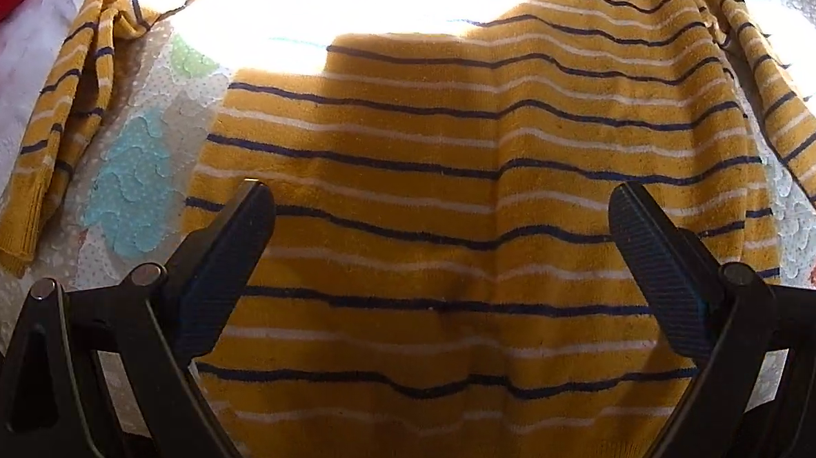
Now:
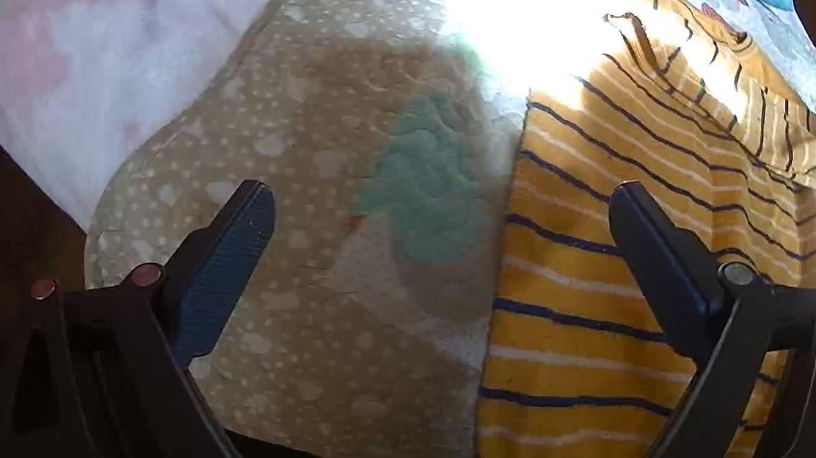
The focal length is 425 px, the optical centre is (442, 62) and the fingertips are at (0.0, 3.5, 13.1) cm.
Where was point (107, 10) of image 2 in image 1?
out of view
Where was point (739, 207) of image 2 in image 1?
[530, 102]
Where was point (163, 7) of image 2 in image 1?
out of view
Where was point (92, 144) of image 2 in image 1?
out of view
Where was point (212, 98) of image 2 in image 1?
[13, 179]
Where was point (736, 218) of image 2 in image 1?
[524, 118]
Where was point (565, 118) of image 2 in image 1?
[262, 85]
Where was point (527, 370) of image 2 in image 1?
[237, 346]
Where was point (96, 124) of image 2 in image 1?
out of view
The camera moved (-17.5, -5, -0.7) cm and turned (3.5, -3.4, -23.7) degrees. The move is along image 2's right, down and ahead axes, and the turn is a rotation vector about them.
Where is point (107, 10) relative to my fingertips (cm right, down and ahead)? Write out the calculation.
Match in image 1: out of view, so can't triangulate
Depth ≈ 18.5 cm
Right of the camera ≈ -19.1 cm
Down from the camera ≈ -2.9 cm
Offset = (right, down, depth) - fingertips = (-19.1, -2.9, 18.5) - (0.0, 3.5, 13.1) = (-19.1, -6.4, 5.4) cm
Between the fingers? no
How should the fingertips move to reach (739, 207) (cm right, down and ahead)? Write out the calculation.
Match in image 1: (530, 102)
Lens distortion: too large to triangulate
Depth ≈ 24.9 cm
Right of the camera ≈ 22.5 cm
Down from the camera ≈ 11.0 cm
Offset = (right, down, depth) - fingertips = (22.5, 11.0, 24.9) - (0.0, 3.5, 13.1) = (22.5, 7.5, 11.8) cm
Between the fingers? no
